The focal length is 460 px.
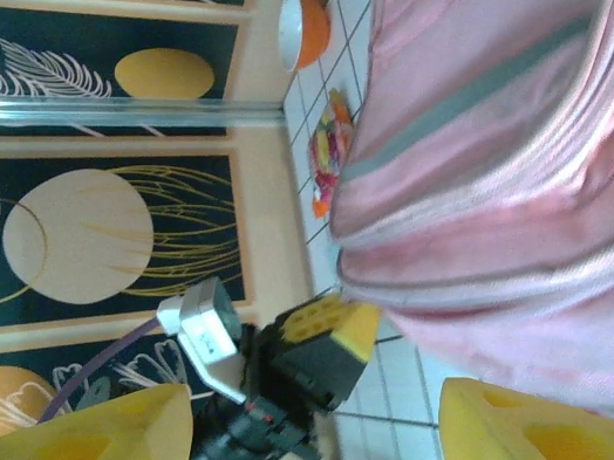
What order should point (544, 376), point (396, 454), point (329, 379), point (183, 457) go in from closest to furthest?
point (183, 457)
point (544, 376)
point (329, 379)
point (396, 454)

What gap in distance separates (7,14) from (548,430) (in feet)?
2.753

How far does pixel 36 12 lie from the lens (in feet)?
2.216

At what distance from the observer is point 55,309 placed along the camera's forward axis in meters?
0.786

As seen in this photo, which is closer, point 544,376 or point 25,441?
point 25,441

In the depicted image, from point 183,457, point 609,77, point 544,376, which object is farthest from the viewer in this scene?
point 544,376

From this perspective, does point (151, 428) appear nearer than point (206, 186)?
Yes

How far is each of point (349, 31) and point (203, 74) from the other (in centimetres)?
35.5

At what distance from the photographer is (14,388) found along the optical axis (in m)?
0.731

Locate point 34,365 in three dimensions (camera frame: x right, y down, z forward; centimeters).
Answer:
(-44.9, 22.4, 75.0)

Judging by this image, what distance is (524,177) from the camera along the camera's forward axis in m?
0.154

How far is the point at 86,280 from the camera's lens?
816 millimetres

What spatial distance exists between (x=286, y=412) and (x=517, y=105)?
216 mm

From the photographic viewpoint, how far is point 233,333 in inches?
11.79

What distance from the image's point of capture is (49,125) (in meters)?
0.877

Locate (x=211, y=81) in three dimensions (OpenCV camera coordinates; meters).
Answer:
(-0.186, -0.290, 0.901)

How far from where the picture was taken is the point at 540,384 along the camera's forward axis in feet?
0.677

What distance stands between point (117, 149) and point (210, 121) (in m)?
0.194

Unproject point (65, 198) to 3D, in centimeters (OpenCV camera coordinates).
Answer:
(-44.7, -5.9, 84.7)

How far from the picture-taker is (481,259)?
0.178 meters

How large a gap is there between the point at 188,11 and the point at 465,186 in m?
0.685

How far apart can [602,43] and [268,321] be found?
31.62 inches

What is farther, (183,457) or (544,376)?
(544,376)
